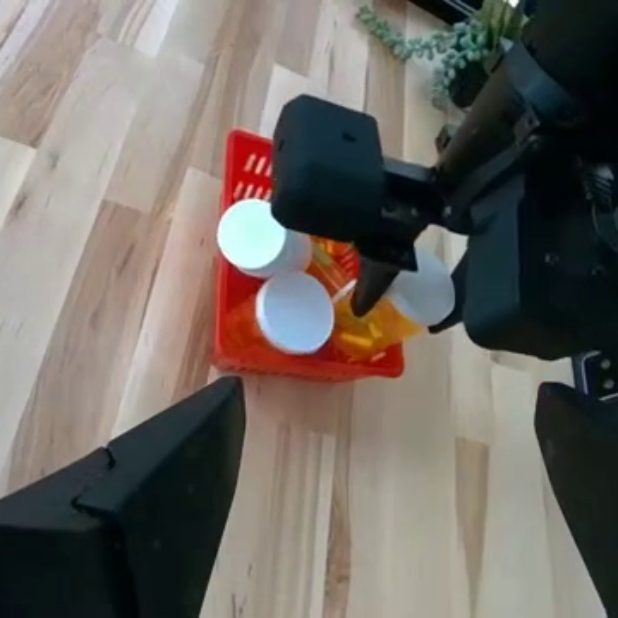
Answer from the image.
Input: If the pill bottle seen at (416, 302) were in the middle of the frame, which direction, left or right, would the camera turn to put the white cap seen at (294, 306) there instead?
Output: left
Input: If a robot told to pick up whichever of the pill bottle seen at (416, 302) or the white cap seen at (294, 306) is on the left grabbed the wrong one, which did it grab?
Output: the pill bottle
